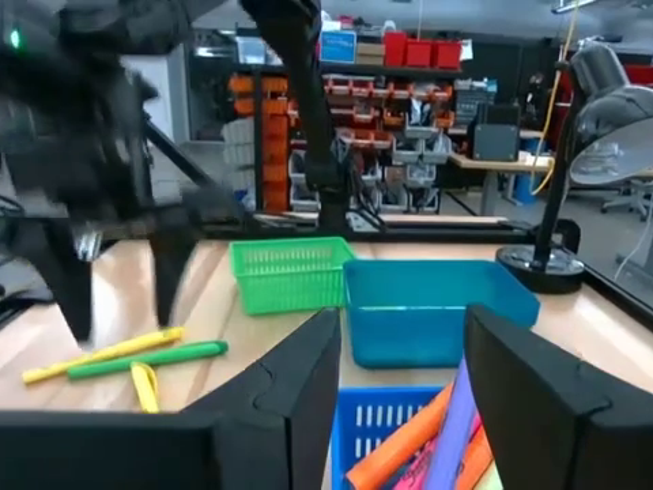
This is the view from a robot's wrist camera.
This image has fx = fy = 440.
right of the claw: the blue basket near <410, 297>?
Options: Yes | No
Yes
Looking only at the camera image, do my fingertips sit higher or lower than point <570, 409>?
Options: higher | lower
higher
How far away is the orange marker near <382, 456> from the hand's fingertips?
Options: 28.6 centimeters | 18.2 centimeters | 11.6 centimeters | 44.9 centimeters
18.2 centimeters
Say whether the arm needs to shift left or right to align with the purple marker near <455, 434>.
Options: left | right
right
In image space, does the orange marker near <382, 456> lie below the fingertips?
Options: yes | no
yes
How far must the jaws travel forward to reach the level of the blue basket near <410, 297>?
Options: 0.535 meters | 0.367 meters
0.367 meters
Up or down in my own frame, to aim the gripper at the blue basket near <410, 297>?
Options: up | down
down
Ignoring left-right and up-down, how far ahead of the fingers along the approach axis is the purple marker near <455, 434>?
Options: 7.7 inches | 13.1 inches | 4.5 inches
4.5 inches
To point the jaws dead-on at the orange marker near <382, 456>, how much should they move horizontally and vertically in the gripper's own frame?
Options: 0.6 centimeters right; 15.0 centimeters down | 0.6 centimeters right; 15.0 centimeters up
0.6 centimeters right; 15.0 centimeters down
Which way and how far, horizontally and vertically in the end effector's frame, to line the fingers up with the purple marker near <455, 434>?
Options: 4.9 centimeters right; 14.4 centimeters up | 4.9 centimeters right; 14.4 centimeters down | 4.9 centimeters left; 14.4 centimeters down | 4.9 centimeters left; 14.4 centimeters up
4.9 centimeters right; 14.4 centimeters down
